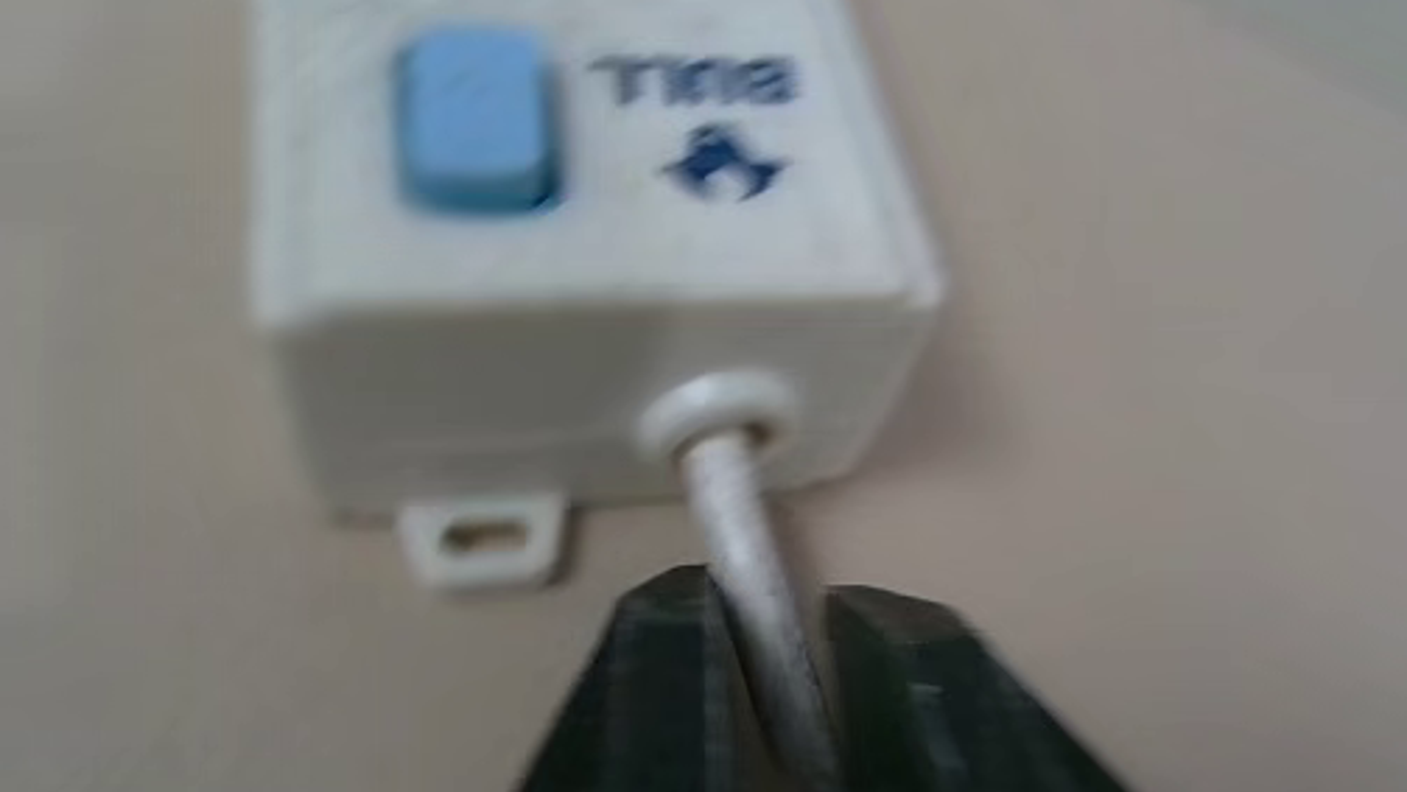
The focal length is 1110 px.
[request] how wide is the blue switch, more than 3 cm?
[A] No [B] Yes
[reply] A
